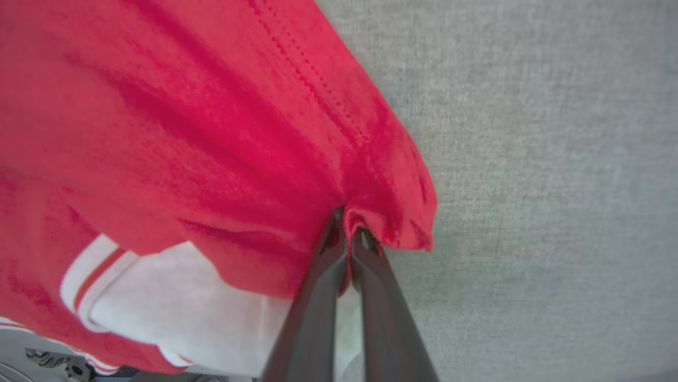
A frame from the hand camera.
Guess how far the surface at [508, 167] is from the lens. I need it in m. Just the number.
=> 0.093
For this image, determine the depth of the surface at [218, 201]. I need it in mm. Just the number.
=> 100
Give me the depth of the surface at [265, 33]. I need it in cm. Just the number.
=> 7.8
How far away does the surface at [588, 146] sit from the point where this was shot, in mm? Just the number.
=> 89
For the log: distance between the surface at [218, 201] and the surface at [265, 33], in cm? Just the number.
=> 6.1
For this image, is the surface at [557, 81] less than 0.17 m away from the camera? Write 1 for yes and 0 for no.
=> 1
